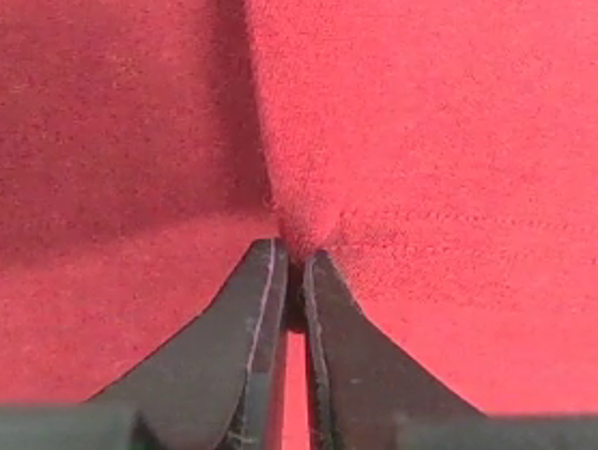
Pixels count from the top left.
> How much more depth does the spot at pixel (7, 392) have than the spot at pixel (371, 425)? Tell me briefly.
by 11.0 cm
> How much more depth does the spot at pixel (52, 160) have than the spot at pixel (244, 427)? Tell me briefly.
by 7.4 cm
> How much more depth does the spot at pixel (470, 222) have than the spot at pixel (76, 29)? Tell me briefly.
by 3.9 cm
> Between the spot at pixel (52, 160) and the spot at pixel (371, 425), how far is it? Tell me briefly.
It's about 9.8 cm.
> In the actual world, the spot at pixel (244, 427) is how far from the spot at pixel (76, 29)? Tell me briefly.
Approximately 8.5 cm.
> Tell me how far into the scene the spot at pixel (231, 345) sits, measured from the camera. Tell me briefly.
9.7 cm, roughly.
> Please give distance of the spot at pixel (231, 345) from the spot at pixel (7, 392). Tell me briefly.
Around 10.5 cm, point to point.
